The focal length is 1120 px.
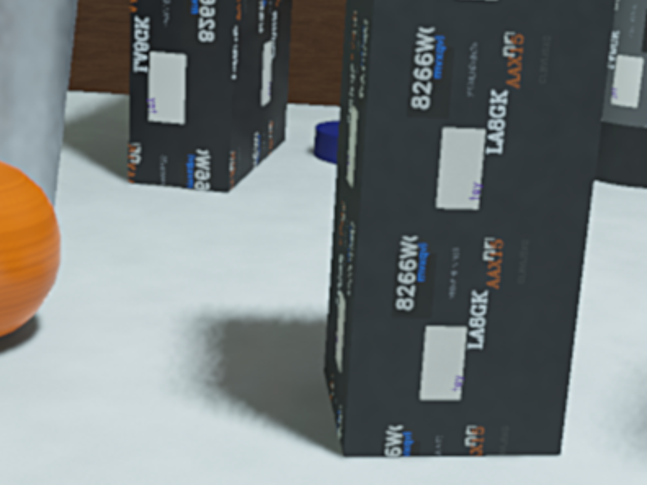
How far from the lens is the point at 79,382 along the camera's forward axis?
15.21 inches

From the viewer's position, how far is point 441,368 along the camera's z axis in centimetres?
33.7

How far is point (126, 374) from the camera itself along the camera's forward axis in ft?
1.29

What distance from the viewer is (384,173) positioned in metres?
0.32

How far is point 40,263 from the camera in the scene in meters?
0.40

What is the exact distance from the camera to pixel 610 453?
354 millimetres

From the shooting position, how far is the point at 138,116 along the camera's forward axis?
0.63m

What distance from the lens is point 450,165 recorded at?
0.32 metres

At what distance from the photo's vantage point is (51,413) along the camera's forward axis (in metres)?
0.36
